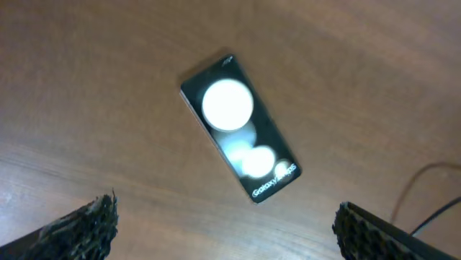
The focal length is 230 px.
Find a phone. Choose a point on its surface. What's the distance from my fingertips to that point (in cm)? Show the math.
Where the fingertips would meet: at (228, 213), depth ~ 9.5 cm
Phone: at (218, 92), depth ~ 26.3 cm
Forward = object depth - fingertip depth = 26.3 - 9.5 = 16.8 cm
Right of the fingertips ~ -1.3 cm
Down from the fingertips ~ -7.6 cm
Straight-line distance = sqrt(forward**2 + right**2 + down**2) = sqrt(16.8**2 + (-1.3)**2 + (-7.6)**2) = 18.5 cm
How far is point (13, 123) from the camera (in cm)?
24.0
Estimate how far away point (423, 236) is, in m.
0.325
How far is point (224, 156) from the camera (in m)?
0.272
